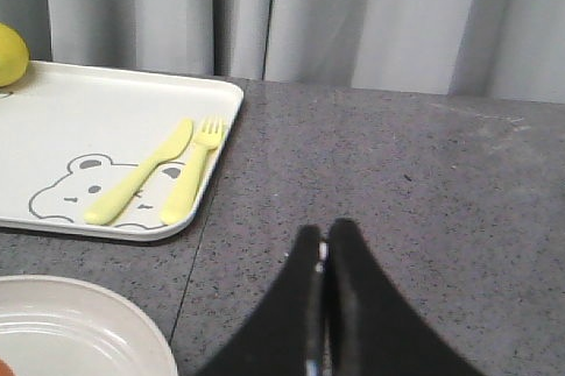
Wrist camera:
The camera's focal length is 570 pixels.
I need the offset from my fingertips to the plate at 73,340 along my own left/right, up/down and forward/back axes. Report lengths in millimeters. 146 mm left, 169 mm down, 164 mm forward.
